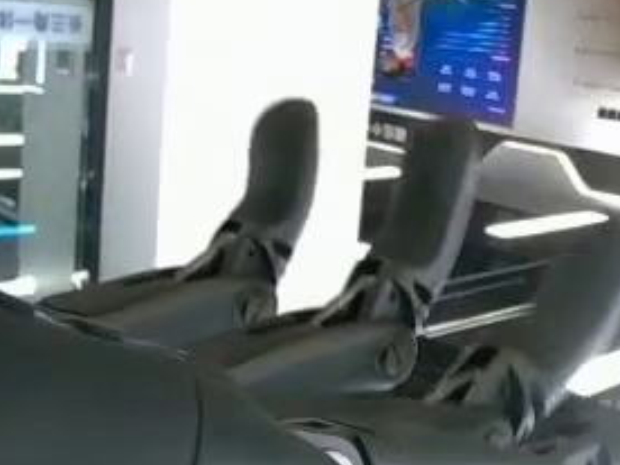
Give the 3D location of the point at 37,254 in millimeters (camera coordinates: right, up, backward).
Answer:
(-1030, -77, -4044)

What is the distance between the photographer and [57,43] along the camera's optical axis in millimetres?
3832

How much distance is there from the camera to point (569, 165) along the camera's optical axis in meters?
8.021

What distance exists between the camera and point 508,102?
8411 millimetres

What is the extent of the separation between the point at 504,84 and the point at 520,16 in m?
0.618

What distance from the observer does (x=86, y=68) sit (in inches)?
150.79

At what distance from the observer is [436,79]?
8952 mm

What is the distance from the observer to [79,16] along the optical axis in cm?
380.2

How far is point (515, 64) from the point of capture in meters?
8.409

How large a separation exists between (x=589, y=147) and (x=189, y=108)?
5201 millimetres

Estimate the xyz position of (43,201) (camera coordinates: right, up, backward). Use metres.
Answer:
(-0.998, 0.131, -3.995)

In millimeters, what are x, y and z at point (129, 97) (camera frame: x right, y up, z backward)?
(-638, 499, -3693)

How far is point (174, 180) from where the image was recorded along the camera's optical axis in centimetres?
362.2

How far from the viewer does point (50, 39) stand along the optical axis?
383.6 cm
